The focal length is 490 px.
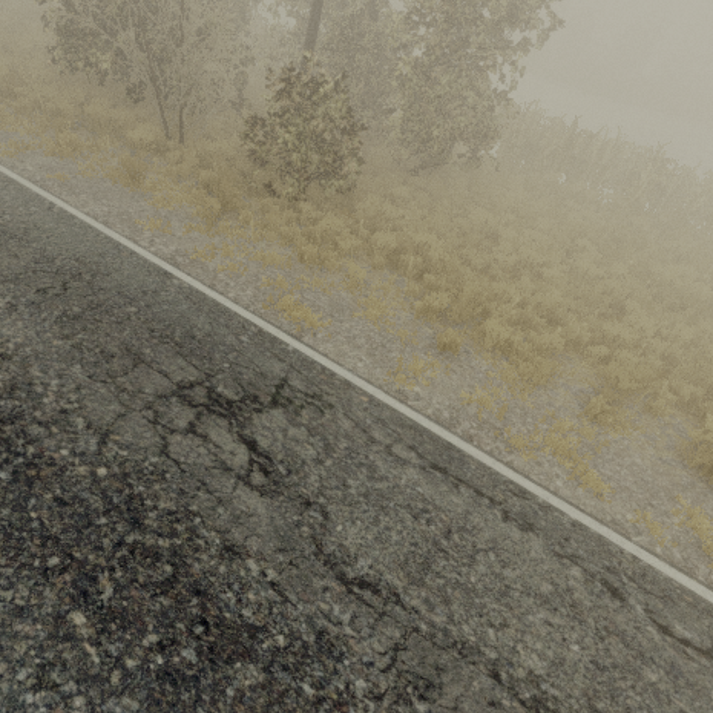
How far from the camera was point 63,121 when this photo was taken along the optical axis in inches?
433

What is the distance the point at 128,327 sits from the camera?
6.16 m

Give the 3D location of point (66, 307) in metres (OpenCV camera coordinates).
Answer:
(-3.79, -0.64, 6.16)

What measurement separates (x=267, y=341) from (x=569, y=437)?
4.28 meters

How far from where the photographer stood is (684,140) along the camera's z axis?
32291mm

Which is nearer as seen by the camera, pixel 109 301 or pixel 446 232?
pixel 109 301

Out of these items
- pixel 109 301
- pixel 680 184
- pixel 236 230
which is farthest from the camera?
pixel 680 184

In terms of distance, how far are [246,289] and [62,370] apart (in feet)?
10.7

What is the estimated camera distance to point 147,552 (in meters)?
3.95

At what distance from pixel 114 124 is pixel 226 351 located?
855 cm

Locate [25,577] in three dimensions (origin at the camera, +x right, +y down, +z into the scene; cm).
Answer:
(-258, 172, 357)

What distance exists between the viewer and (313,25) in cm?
1192

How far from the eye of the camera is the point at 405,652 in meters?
3.89

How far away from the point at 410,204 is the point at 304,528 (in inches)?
374

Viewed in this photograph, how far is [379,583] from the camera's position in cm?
429

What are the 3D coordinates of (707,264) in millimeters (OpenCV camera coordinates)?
(8330, -2167, 12506)

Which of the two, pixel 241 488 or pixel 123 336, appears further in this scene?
pixel 123 336

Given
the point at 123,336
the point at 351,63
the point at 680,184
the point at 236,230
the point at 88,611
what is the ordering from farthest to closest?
the point at 680,184 → the point at 351,63 → the point at 236,230 → the point at 123,336 → the point at 88,611

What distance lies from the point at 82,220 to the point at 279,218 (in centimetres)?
344

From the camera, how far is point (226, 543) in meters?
4.20

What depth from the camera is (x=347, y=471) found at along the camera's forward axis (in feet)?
17.1

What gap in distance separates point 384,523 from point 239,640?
1.74 metres

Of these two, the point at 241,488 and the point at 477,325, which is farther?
the point at 477,325
